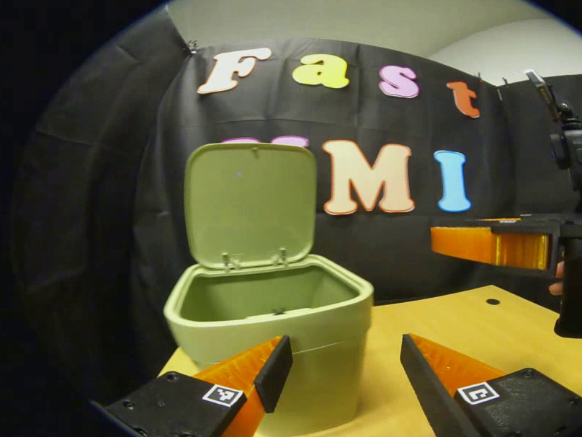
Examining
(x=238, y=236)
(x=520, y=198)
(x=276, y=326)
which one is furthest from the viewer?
(x=520, y=198)

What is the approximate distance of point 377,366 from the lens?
0.327 metres

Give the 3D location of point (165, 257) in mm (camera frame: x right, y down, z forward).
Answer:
(-498, 154, 777)

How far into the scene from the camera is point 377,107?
2.392 feet

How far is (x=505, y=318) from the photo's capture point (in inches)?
13.66

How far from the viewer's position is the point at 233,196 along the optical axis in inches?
11.93

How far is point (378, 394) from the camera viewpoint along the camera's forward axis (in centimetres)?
24.9

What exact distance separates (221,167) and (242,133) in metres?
0.526

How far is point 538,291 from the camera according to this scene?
447mm

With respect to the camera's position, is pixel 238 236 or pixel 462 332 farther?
pixel 462 332

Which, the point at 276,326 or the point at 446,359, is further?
the point at 276,326

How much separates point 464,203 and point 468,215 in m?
0.063

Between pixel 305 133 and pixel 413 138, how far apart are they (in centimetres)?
40.1

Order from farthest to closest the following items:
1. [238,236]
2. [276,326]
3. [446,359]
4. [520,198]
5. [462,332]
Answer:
[520,198], [462,332], [238,236], [276,326], [446,359]

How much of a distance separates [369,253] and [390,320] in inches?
11.96

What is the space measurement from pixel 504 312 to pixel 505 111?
40.88 inches

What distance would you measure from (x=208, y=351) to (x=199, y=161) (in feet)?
0.807

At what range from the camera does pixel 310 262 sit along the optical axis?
33.8 cm

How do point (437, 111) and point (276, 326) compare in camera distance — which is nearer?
point (276, 326)

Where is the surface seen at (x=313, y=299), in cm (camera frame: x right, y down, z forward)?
(3.3, 15.1, 35.2)

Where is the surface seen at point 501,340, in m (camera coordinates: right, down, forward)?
(0.457, 0.315, 0.273)

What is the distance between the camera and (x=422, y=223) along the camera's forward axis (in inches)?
28.66

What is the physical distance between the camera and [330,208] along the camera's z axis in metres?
0.746
